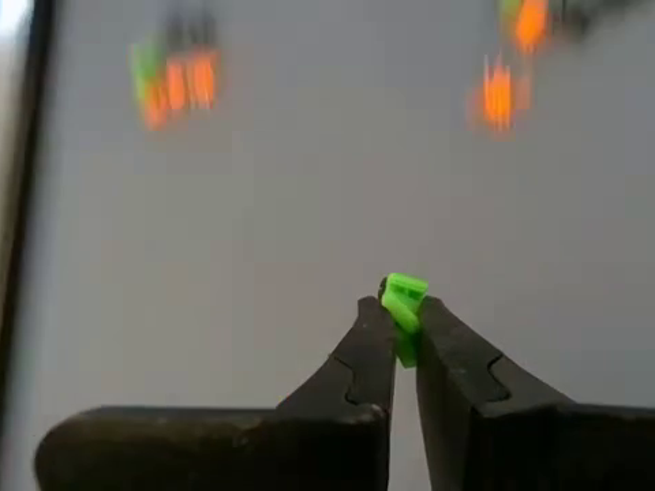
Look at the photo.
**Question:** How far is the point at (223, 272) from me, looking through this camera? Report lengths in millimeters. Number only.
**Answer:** 283

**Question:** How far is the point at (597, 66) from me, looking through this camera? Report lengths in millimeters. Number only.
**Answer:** 212

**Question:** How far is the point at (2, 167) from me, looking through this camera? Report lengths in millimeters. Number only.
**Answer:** 405

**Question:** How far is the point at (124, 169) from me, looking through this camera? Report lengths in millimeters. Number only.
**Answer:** 343

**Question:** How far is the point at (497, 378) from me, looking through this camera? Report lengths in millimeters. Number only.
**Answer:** 66

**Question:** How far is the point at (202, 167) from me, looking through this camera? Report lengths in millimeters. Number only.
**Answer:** 309

